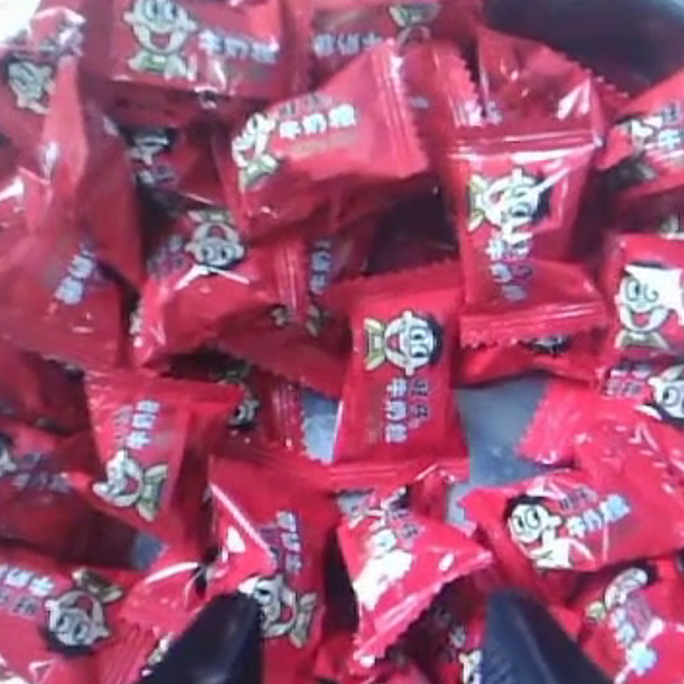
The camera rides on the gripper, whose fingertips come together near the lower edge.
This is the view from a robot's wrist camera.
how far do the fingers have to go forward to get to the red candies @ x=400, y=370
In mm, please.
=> Around 77 mm forward.
